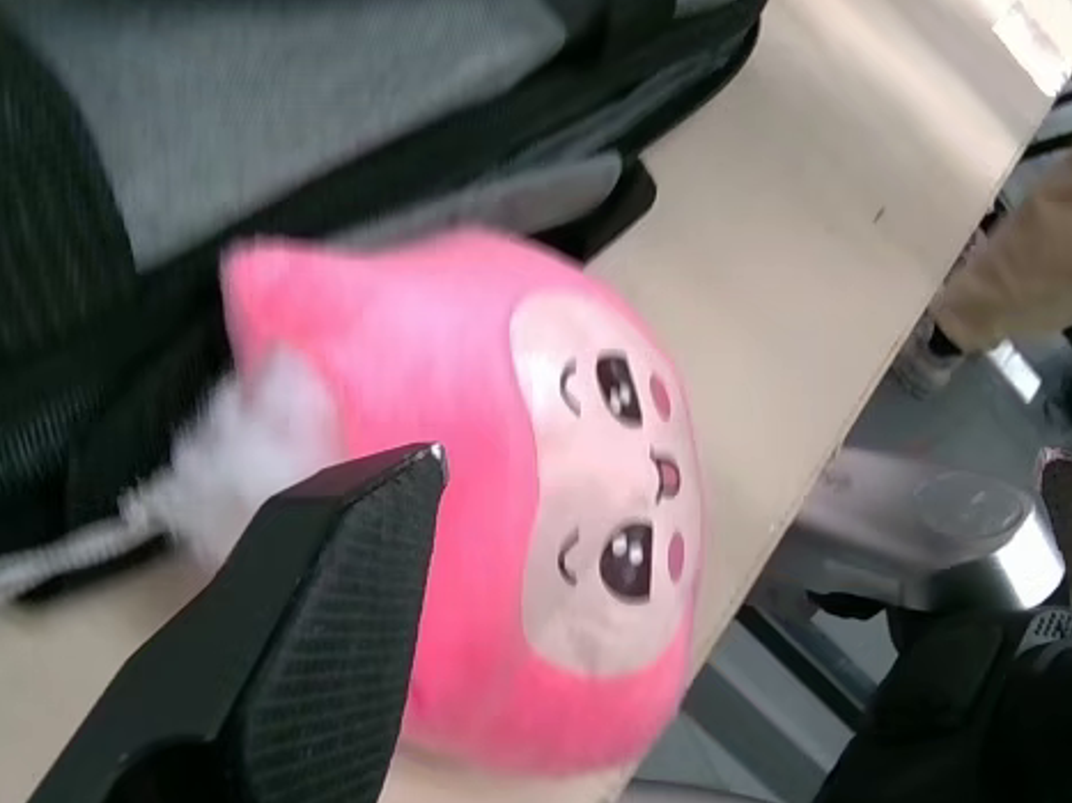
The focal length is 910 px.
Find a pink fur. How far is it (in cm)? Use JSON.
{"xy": [405, 329], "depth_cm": 14.2}
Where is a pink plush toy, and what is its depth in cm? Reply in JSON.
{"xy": [464, 340], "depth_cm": 14.6}
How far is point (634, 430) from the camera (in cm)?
16.7
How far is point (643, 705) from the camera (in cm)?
16.0
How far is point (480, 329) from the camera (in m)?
0.149
